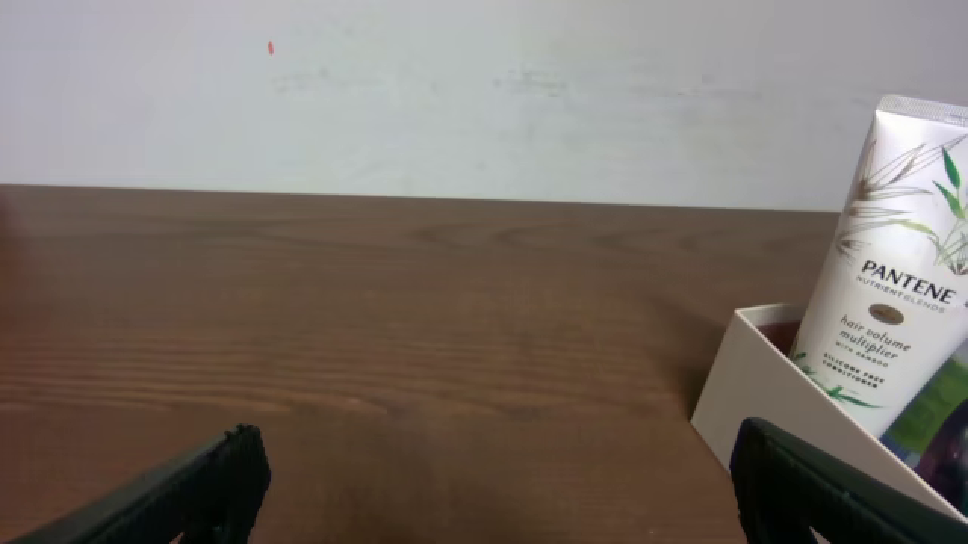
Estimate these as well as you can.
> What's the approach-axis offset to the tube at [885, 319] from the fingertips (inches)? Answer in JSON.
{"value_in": 4.5}
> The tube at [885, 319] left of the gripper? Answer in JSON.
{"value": false}
